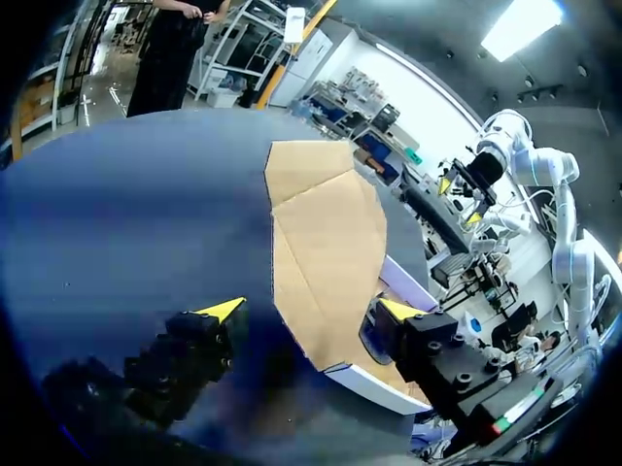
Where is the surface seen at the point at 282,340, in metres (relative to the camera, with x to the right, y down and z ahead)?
(-0.028, 0.104, 0.169)

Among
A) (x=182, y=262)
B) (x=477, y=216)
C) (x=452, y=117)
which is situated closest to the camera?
(x=182, y=262)

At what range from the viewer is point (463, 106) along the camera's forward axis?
9.669ft

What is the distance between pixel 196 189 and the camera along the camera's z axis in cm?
23.0

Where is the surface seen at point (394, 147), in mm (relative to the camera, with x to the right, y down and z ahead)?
(1704, -1707, 3830)

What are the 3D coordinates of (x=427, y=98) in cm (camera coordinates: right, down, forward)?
(255.9, -291.1, 338.7)

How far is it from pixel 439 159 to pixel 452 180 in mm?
4627

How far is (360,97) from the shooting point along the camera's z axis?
3992mm

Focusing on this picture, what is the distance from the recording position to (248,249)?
0.22 meters

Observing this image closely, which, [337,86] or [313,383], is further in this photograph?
[337,86]

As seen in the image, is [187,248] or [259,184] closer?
[187,248]

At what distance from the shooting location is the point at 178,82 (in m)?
0.77

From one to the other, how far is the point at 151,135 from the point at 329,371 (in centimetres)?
41.6

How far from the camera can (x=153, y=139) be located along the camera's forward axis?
0.770ft

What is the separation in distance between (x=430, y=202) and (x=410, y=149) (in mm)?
3379

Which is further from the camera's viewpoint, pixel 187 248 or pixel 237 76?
pixel 237 76

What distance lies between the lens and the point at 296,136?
0.57 m

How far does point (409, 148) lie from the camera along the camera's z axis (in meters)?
3.98

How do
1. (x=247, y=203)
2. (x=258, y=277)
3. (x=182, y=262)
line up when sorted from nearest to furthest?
(x=182, y=262)
(x=258, y=277)
(x=247, y=203)

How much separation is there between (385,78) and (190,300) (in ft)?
17.05

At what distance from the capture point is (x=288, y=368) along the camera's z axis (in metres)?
0.15

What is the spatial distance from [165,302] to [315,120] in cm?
167.4

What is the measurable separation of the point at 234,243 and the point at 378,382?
204mm
